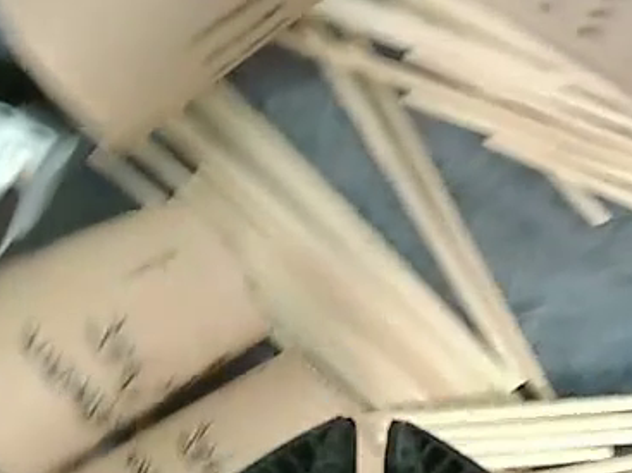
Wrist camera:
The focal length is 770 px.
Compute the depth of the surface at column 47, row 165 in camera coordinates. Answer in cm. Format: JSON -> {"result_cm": 22.8}
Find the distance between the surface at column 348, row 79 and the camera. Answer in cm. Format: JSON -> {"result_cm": 28.6}
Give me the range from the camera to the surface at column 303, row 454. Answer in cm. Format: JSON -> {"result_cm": 11.9}
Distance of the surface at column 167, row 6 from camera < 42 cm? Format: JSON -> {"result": true}
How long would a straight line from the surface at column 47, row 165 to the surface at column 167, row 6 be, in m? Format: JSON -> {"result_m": 0.056}
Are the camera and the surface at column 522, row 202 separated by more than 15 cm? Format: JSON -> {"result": true}
